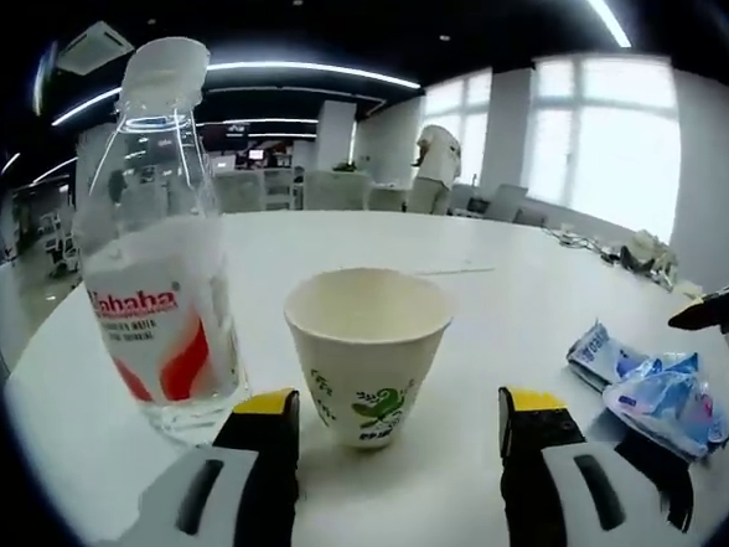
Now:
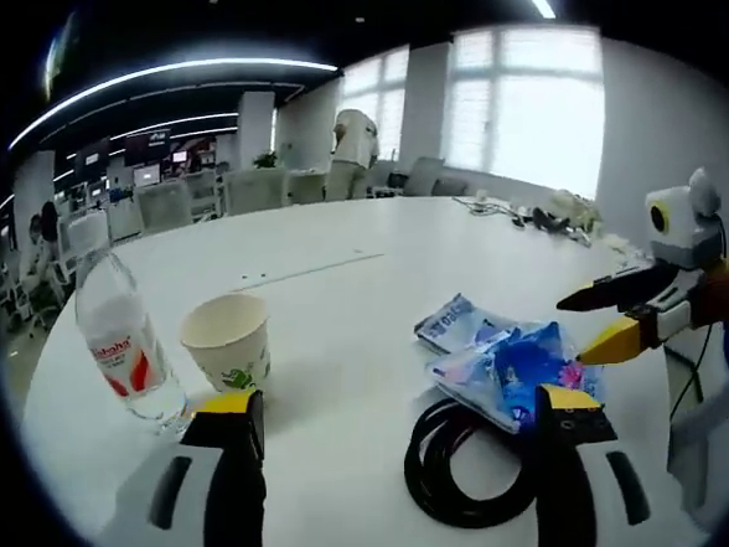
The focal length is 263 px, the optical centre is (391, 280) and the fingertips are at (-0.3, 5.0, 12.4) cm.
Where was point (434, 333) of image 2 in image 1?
[586, 359]
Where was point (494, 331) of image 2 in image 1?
[634, 363]
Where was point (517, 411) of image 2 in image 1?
[694, 442]
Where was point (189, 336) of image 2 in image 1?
[303, 315]
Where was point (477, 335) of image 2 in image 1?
[619, 366]
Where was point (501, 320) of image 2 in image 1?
[633, 352]
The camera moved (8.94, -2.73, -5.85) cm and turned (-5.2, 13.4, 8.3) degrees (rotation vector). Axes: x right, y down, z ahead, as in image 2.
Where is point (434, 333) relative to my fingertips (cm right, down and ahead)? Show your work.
Same point in image 1: (586, 359)
Lens distortion: too large to triangulate
Estimated depth ≈ 28.4 cm
Right of the camera ≈ 4.8 cm
Down from the camera ≈ 5.8 cm
Offset = (right, down, depth) - fingertips = (4.8, 5.8, 28.4) - (-0.3, 5.0, 12.4) = (5.1, 0.8, 16.0) cm
Between the fingers? no
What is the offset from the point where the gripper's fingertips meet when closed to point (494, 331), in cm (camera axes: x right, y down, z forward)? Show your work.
Same point in image 1: (634, 363)
Lens distortion: too large to triangulate
Estimated depth ≈ 29.9 cm
Right of the camera ≈ 12.5 cm
Down from the camera ≈ 6.2 cm
Offset = (right, down, depth) - fingertips = (12.5, 6.2, 29.9) - (-0.3, 5.0, 12.4) = (12.8, 1.2, 17.5) cm
Between the fingers? no
